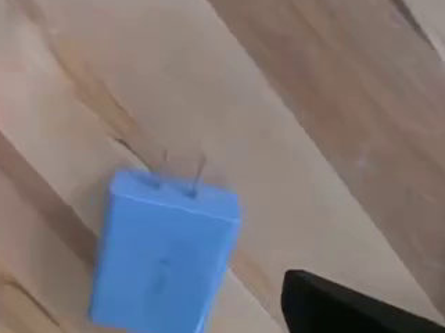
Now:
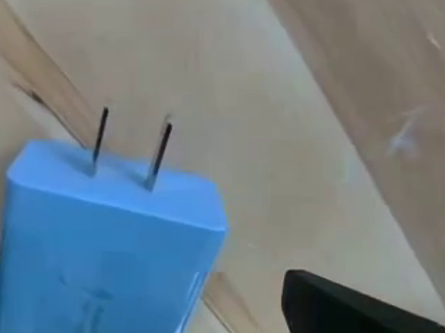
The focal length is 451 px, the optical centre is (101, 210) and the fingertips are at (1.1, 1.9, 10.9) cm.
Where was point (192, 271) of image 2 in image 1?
[221, 248]
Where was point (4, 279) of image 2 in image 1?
[106, 257]
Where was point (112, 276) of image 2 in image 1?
[174, 249]
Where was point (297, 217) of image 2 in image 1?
[296, 214]
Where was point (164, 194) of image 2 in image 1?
[203, 200]
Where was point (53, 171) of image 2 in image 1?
[135, 187]
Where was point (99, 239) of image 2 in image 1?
[165, 226]
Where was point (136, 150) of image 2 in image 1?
[185, 173]
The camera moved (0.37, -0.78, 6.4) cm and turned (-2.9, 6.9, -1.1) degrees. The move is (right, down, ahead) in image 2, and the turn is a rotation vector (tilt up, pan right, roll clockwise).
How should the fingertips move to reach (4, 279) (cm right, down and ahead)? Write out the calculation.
Same point in image 1: (106, 257)
Lens distortion: small
With the camera's turn undone = (106, 257) rotated by (2.9, -6.9, 1.1) degrees = (51, 234)
Parallax in x = 51 − 4 = 47 px
Pixels from centre = 51 − 101 = -50 px
Depth = (focal length × move right − pixels from centre × move ahead) / parallax = (451 × 0.37 − (-50) × 6.4) / 47 = (166.87 − (-320)) / 47 = 486.87 / 47 = 10.4 cm
Right of the camera = (x − centre x) × depth / focal length = (4 − 101) × 10.4 / 451 = -2.2 cm
Down from the camera = (y − centre y) × depth / focal length = (279 − 210) × 10.4 / 451 = 1.6 cm
Offset = (right, down, depth) − fingertips = (-2.2, 1.6, 10.4) − (1.1, 1.9, 10.9) = (-3.3, -0.3, -0.5) cm
If I closed now, would that point be between the fingertips? maybe
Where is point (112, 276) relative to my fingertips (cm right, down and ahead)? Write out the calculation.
Same point in image 1: (174, 249)
Lens distortion: small
With the camera's turn undone = (174, 249) rotated by (2.9, -6.9, 1.1) degrees = (118, 227)
Parallax in y = 227 − 276 = -49 px
Pixels from centre = 227 − 210 = 17 px
Depth = (focal length × move down − pixels from centre × move ahead) / parallax = (451 × (-0.78) − 17 × 6.4) / (-49) = (-351.78 − 108.8) / (-49) = -460.58 / (-49) = 9.4 cm
Right of the camera = (x − centre x) × depth / focal length = (112 − 101) × 9.4 / 451 = 0.2 cm
Down from the camera = (y − centre y) × depth / focal length = (276 − 210) × 9.4 / 451 = 1.4 cm
Offset = (right, down, depth) − fingertips = (0.2, 1.4, 9.4) − (1.1, 1.9, 10.9) = (-0.9, -0.5, -1.5) cm
If I closed now, would that point be between the fingertips? yes
